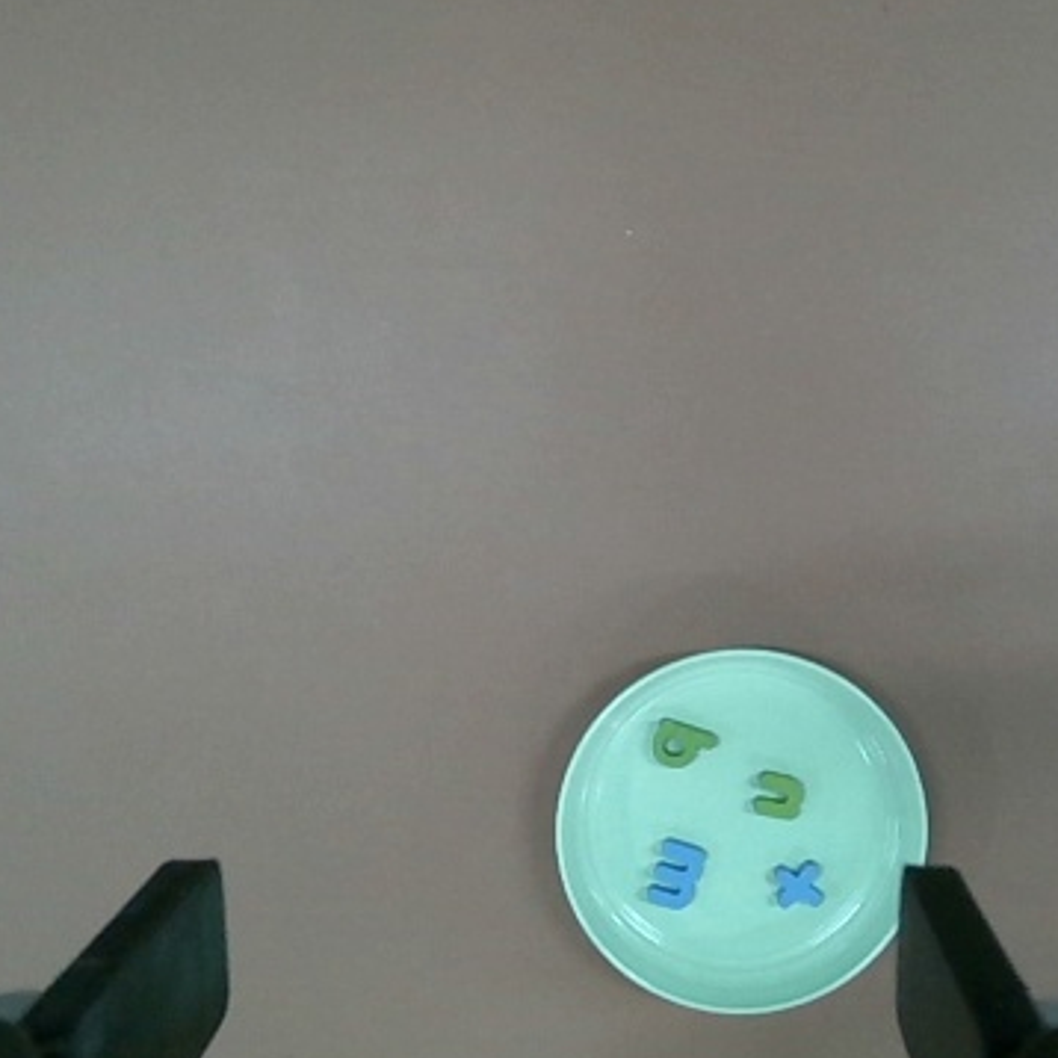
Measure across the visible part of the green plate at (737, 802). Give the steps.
Actual span: about 19.8 cm
Edge pixels: (670, 996), (808, 663)
Span in the image = sqrt((808 - 670)^2 + (996 - 663)^2) = 360 px
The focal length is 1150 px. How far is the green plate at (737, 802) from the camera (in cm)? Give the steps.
Distance from the camera = focal length * actual span / span in the image = 1150 * 19.8 / 360 = 63.2 cm
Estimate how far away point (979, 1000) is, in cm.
11.6
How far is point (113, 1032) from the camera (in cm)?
11.9
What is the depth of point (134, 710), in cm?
63.5
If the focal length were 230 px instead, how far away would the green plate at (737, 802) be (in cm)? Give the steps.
Distance from the camera = focal length * actual span / span in the image = 230 * 19.8 / 360 = 12.7 cm
